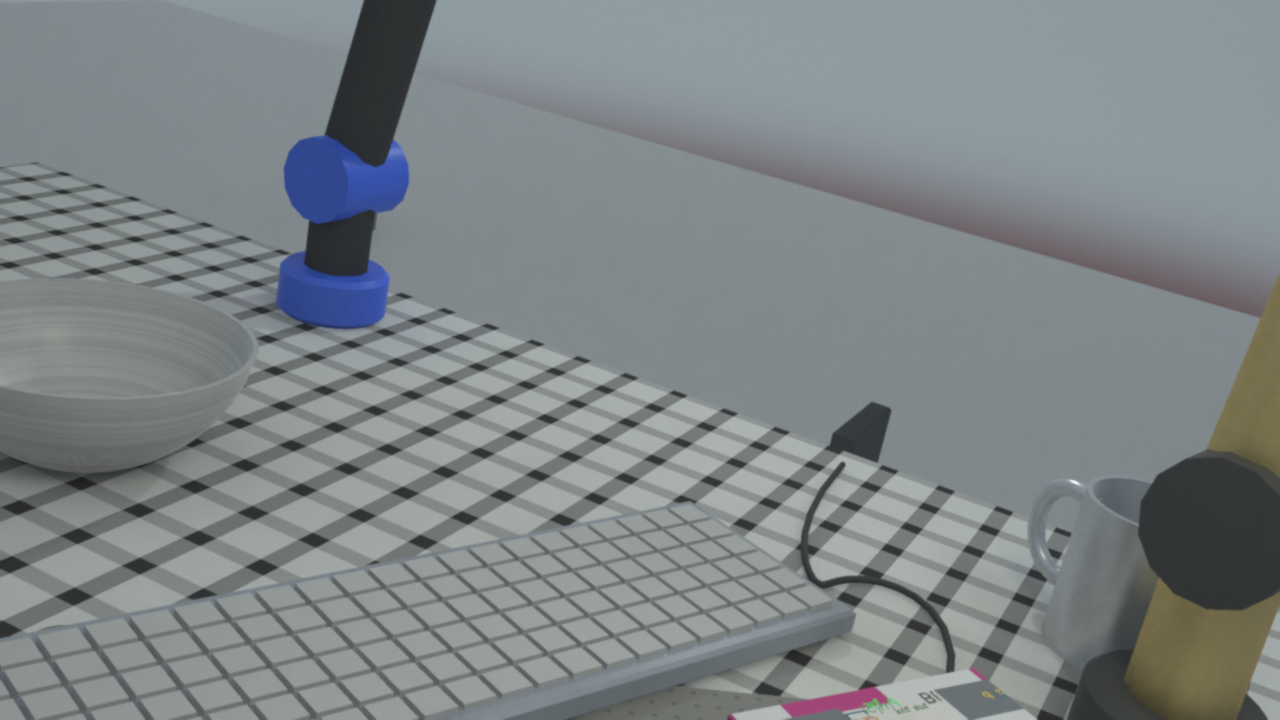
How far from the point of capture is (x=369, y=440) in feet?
2.839

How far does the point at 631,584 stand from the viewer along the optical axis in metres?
0.721

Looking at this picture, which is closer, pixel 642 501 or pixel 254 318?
pixel 642 501

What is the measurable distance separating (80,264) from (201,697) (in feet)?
1.875

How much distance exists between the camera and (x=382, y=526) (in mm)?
769

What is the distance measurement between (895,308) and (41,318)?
3.339m

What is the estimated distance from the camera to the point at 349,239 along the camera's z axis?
1019 mm

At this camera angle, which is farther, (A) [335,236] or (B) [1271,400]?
(A) [335,236]

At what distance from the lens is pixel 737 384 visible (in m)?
3.194

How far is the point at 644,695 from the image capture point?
0.661 meters

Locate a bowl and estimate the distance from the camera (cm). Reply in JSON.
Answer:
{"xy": [112, 361], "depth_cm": 84.7}

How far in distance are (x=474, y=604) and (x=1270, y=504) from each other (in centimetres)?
34.9

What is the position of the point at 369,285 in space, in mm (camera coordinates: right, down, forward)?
(-190, -52, 1027)

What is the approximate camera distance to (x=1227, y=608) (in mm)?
627

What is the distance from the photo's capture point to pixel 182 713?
0.558m

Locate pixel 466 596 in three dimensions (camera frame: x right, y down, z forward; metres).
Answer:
(-0.081, 0.110, 0.680)

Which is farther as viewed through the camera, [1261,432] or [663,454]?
[663,454]

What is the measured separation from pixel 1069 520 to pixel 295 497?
7.532 ft
